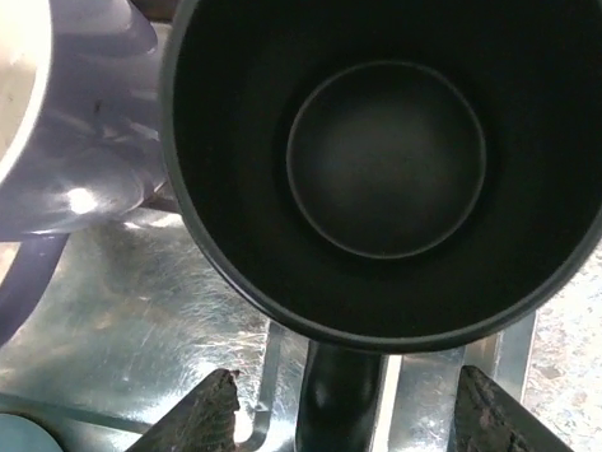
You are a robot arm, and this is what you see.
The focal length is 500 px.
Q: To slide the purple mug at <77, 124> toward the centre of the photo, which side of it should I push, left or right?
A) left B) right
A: A
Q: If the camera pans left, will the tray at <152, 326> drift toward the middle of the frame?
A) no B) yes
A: B
